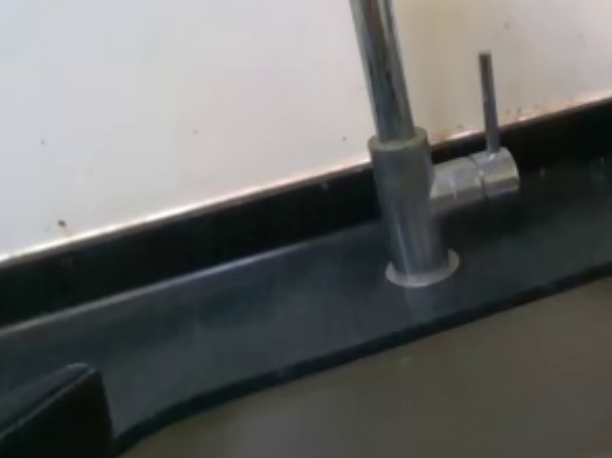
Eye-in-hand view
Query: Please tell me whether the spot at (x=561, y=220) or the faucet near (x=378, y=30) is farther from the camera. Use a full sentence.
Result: For the spot at (x=561, y=220) versus the faucet near (x=378, y=30), the deeper object is the spot at (x=561, y=220).
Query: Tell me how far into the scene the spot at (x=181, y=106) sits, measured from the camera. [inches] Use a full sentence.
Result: Looking through the camera, the spot at (x=181, y=106) is about 19.6 inches away.
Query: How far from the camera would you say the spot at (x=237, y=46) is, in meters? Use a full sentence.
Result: The camera is separated from the spot at (x=237, y=46) by 0.487 meters.
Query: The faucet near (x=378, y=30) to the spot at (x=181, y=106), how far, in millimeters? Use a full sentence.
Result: From the faucet near (x=378, y=30) to the spot at (x=181, y=106) it is 171 millimeters.
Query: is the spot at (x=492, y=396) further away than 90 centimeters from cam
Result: No.
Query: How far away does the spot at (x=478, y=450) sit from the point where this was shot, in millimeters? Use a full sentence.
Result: The spot at (x=478, y=450) lies at roughly 442 millimeters from the camera.
